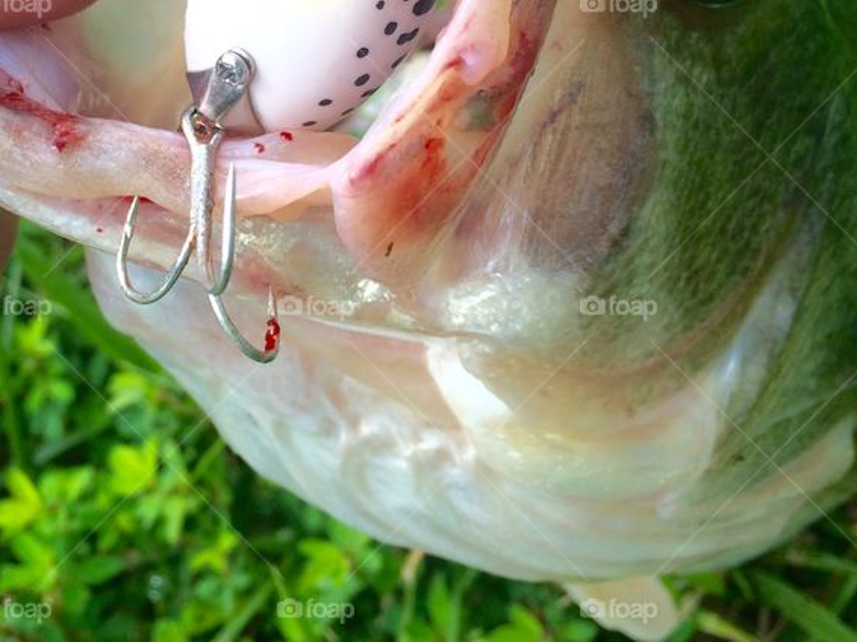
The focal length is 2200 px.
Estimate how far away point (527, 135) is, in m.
0.22
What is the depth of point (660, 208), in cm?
23.4
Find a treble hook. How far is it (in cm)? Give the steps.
Pixel: (203, 209)
Endpoints: (215, 61), (227, 336)
Span in pixels = sqrt((227 - 215)^2 + (336 - 61)^2) = 275 px
True span: about 2.7 cm
Depth = focal length * true span / span in pixels = 2200 * 2.7 / 275 = 21.6 cm
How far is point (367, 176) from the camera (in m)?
0.20
